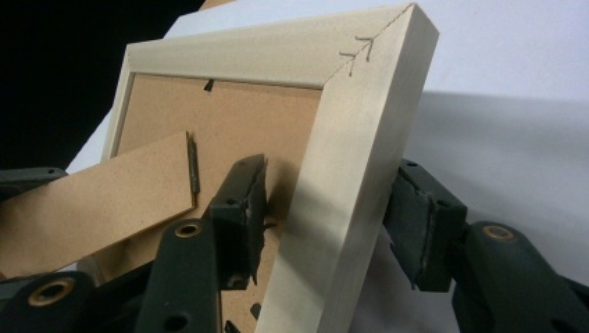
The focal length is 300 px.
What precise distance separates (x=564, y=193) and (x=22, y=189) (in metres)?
0.267

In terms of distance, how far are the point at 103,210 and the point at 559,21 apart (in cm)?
24.6

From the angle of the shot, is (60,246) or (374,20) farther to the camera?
(60,246)

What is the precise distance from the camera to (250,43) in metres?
0.116

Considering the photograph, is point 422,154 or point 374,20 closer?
point 374,20

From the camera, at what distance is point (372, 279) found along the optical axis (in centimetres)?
13.7

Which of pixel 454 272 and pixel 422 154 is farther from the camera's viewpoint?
pixel 422 154

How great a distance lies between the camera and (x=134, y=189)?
154 millimetres

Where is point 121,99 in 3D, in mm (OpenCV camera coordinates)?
(-144, -56, 250)

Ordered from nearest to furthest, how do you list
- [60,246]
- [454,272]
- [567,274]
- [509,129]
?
[454,272]
[567,274]
[509,129]
[60,246]

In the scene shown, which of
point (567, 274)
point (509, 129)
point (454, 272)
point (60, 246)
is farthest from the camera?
point (60, 246)

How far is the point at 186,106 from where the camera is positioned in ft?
0.563

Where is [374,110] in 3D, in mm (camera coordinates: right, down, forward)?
(20, -14, 75)

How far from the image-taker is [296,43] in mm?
96

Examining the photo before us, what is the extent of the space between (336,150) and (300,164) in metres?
0.017

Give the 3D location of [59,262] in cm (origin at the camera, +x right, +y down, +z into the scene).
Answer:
(-12.6, 5.2, 16.1)

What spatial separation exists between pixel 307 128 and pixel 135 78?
0.210 metres

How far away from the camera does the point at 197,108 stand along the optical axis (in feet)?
0.532

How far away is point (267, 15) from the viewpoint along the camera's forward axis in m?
0.334

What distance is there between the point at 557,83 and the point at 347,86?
0.113 metres

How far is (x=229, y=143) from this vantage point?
0.421 feet

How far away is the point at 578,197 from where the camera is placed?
0.109 metres
